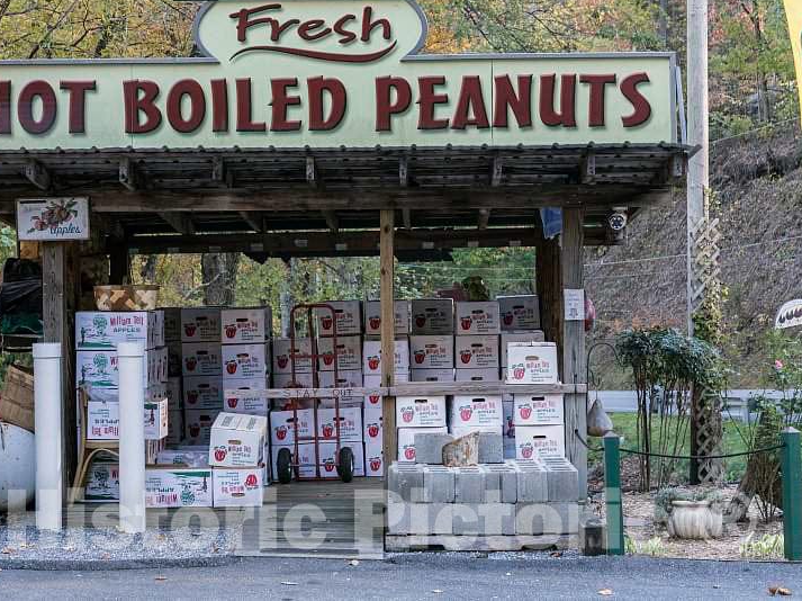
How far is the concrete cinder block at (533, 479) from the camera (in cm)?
1042.2
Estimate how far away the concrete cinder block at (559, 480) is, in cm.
1044.5
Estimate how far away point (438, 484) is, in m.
10.406
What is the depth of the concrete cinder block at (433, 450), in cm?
1103.1
